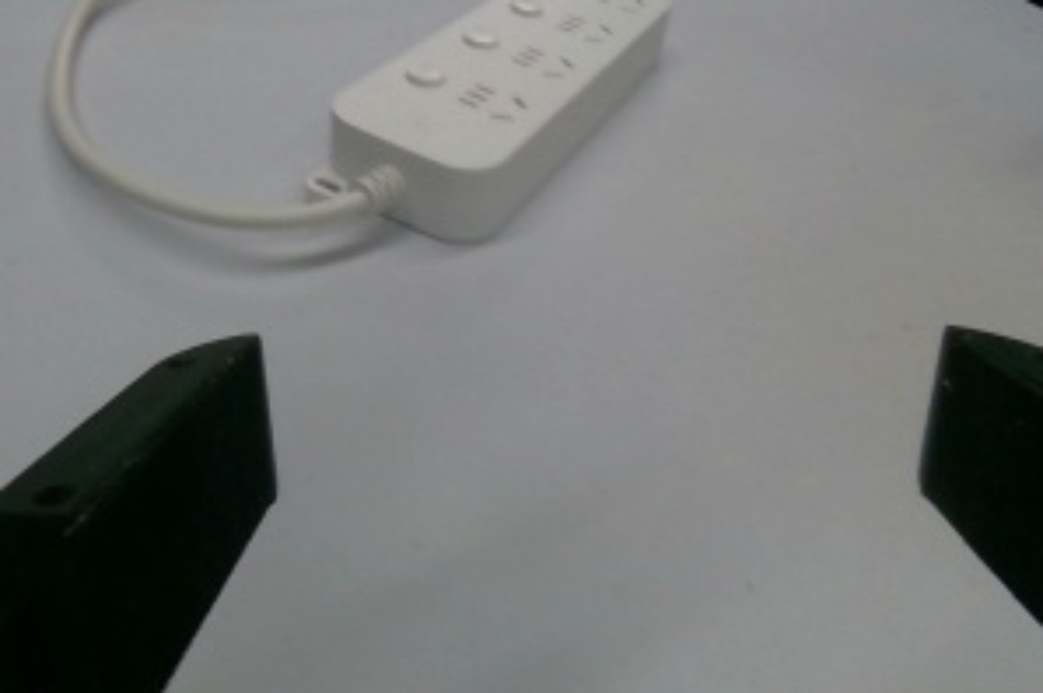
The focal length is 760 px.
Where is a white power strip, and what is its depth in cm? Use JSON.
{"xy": [484, 103], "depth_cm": 27.7}
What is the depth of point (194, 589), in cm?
7.9
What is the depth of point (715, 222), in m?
0.30
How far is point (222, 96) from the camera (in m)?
0.31
